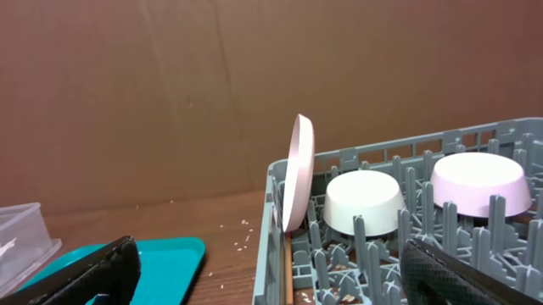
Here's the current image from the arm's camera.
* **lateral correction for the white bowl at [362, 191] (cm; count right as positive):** 13
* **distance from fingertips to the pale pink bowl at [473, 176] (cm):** 37
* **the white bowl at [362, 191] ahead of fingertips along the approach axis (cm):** 25
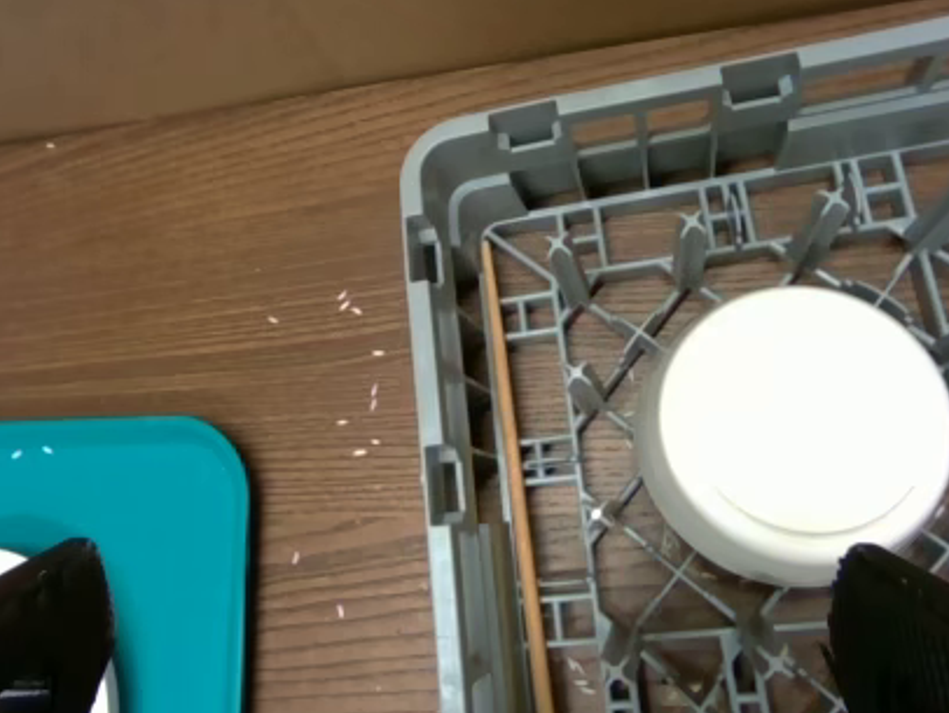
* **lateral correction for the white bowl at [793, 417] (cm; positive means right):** 11
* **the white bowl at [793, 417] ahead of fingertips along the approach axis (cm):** 15
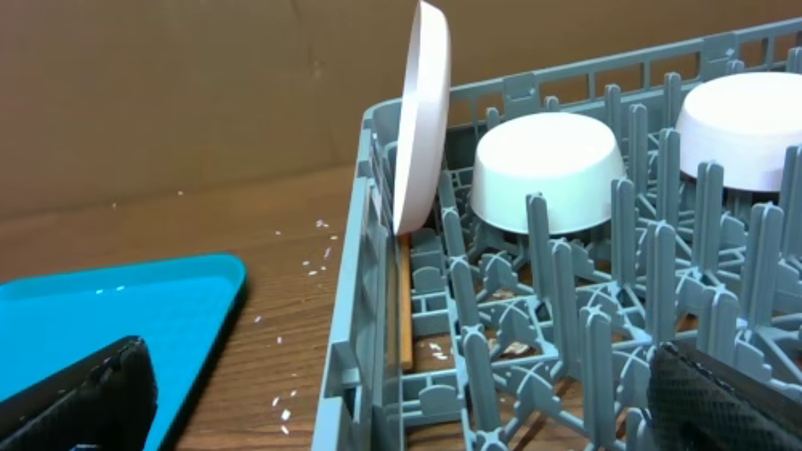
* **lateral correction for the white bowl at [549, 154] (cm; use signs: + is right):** 10
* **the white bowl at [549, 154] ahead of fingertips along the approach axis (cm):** 26
